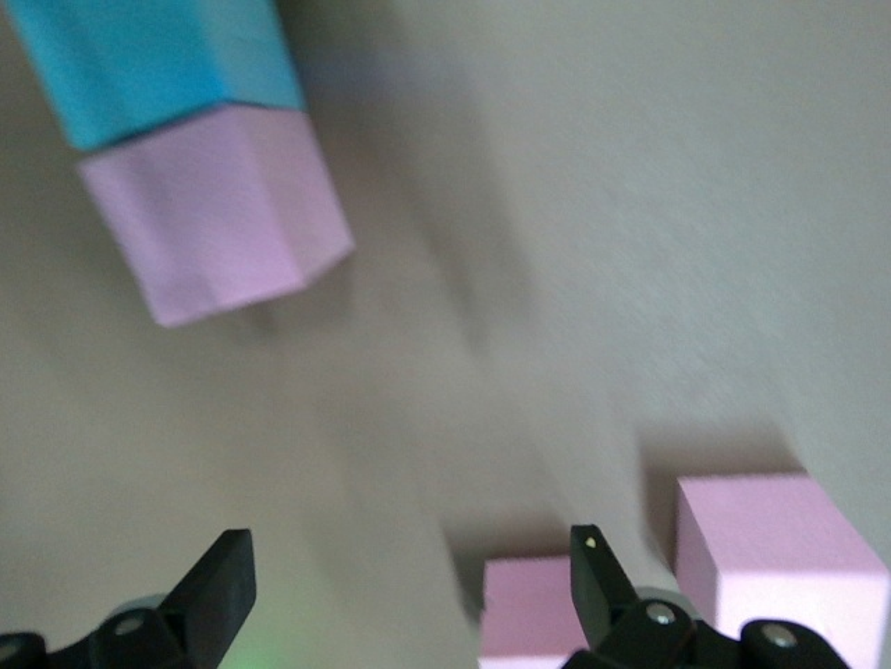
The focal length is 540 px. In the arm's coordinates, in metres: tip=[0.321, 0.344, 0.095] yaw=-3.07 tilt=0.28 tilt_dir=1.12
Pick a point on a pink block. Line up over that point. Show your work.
Pink block: pixel (217, 202)
Going straight down, the gripper lands at: (452, 390)
Error right in the picture ≈ -0.069 m
Error up in the picture ≈ 0.093 m
Picture right, in the arm's axes = (cos(yaw), sin(yaw)) = (cos(-3.07), sin(-3.07)) = (-0.997, -0.072)
Picture up, in the arm's axes = (-sin(yaw), cos(yaw)) = (0.072, -0.997)
Move = error right · picture right + error up · picture up = -0.069 · (-0.997, -0.072) + 0.093 · (0.072, -0.997) = (0.075, -0.088) m
Goal = tip + move = (0.321, 0.344) + (0.075, -0.088) = (0.396, 0.256) m
Distance to move = √(0.075² + (-0.088)²) = 0.116 m
Already lined up (within 0.02 m)? 0.116 ≥ 0.02, so no
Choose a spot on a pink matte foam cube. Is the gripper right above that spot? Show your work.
Pink matte foam cube: pixel (531, 623)
Going straight down, the gripper lands at: (452, 390)
Error right in the picture ≈ 0.040 m
Error up in the picture ≈ -0.093 m
Picture right, in the arm's axes = (cos(yaw), sin(yaw)) = (cos(-3.07), sin(-3.07)) = (-0.997, -0.072)
Picture up, in the arm's axes = (-sin(yaw), cos(yaw)) = (0.072, -0.997)
Move = error right · picture right + error up · picture up = 0.040 · (-0.997, -0.072) + (-0.093) · (0.072, -0.997) = (-0.047, 0.090) m
Goal = tip + move = (0.321, 0.344) + (-0.047, 0.090) = (0.274, 0.434) m
Distance to move = √((-0.047)² + 0.090²) = 0.102 m
Lined up (within 0.02 m)? 0.102 ≥ 0.02, so no
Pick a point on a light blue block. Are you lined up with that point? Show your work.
Light blue block: pixel (125, 66)
Going straight down, the gripper lands at: (452, 390)
Error right in the picture ≈ -0.093 m
Error up in the picture ≈ 0.135 m
Picture right, in the arm's axes = (cos(yaw), sin(yaw)) = (cos(-3.07), sin(-3.07)) = (-0.997, -0.072)
Picture up, in the arm's axes = (-sin(yaw), cos(yaw)) = (0.072, -0.997)
Move = error right · picture right + error up · picture up = -0.093 · (-0.997, -0.072) + 0.135 · (0.072, -0.997) = (0.102, -0.128) m
Goal = tip + move = (0.321, 0.344) + (0.102, -0.128) = (0.423, 0.216) m
Distance to move = √(0.102² + (-0.128)²) = 0.164 m
Lined up (within 0.02 m)? 0.164 ≥ 0.02, so no
